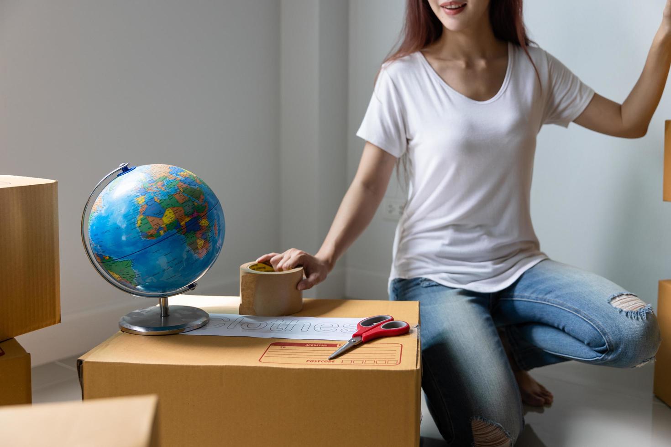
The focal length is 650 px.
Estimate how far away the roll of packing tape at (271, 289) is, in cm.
114.6
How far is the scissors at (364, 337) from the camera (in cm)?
102.5
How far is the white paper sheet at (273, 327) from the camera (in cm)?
107.2
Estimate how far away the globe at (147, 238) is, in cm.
97.9
